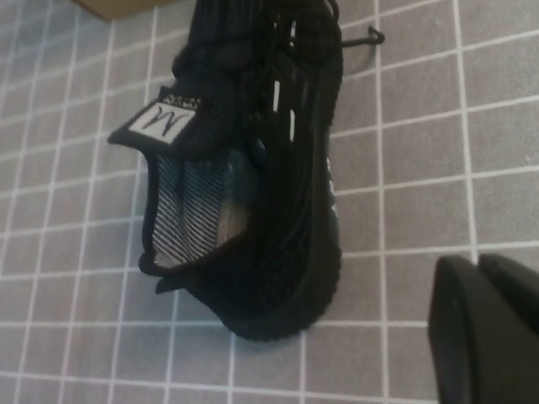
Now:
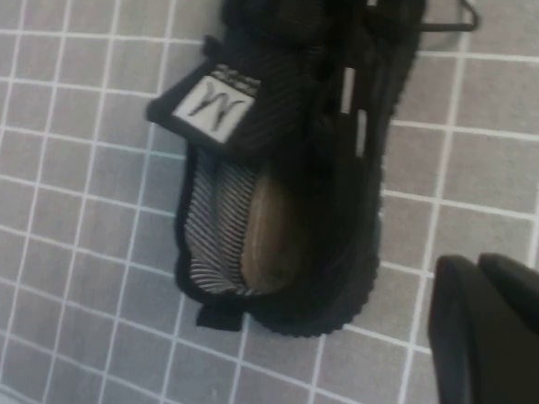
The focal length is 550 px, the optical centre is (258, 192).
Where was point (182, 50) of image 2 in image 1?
hidden
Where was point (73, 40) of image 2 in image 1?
[67, 147]
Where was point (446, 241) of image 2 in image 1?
[395, 219]
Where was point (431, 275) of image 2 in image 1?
[389, 253]
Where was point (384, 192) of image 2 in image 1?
[335, 192]
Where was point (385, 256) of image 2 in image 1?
[346, 247]
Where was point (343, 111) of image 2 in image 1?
[274, 110]
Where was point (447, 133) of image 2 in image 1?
[378, 131]
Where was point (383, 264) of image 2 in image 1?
[345, 255]
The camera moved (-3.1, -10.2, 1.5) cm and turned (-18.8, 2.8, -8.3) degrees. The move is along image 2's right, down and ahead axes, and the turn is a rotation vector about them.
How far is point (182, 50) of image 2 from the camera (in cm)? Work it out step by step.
Same point in image 1: hidden, so can't triangulate
Depth ≈ 37.4 cm
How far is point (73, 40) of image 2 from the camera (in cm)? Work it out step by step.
Same point in image 1: (67, 147)
Lens distortion: small
Without the rotation = (67, 147) rotated by (18.8, -2.8, 8.3) degrees = (40, -83)
Parallax in y = -83 − 40 = -123 px
Pixels from centre = -83 − 192 = -275 px
Depth = (focal length × move down − pixels from centre × move ahead) / parallax = (550 × (-10.2) − (-275) × 1.5) / (-123) = (-5610 − (-412.5)) / (-123) = -5197.5 / (-123) = 42.3 cm
